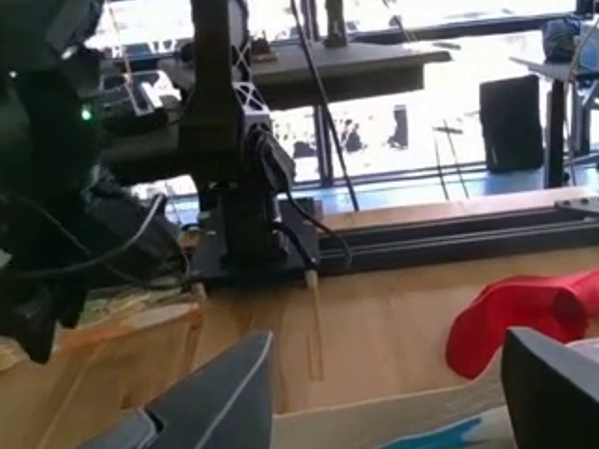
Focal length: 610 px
- distance camera to pixel (584, 440) (cm): 7.3
- pixel (586, 42) depth estimate (cm): 205.3
- straight-line distance pixel (328, 390) to pixel (375, 70) (cm): 78.6
- pixel (261, 57) depth value (cm): 118.7
- farther one between pixel (219, 318) and pixel (375, 70): pixel (375, 70)
- depth at pixel (390, 287) (cm): 55.3
- pixel (328, 390) depth from viewpoint (cm): 41.2
- range pixel (261, 57) to pixel (584, 440) (cm): 117.3
